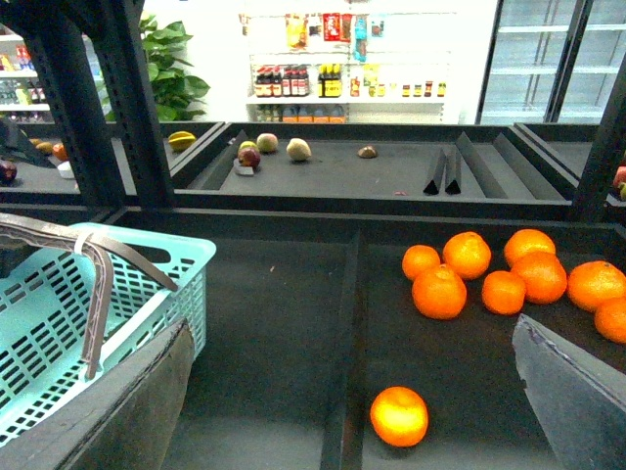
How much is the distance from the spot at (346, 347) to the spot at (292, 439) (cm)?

15.4 centimetres

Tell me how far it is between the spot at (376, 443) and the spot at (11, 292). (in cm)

56.5 centimetres

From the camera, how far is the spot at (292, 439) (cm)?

52.0 centimetres

